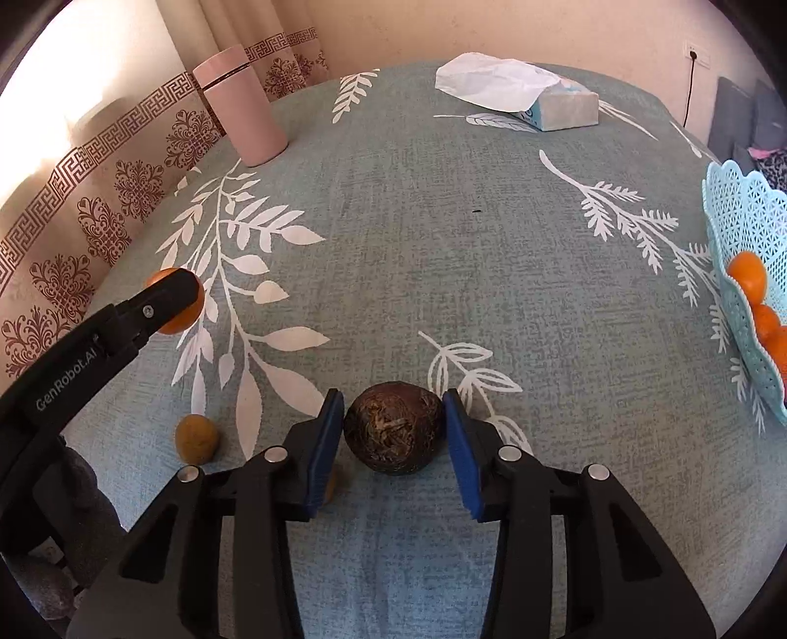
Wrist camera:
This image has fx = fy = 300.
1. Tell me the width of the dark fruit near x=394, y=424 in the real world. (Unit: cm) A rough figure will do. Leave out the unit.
4
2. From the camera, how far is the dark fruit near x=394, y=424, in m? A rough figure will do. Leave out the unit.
0.11
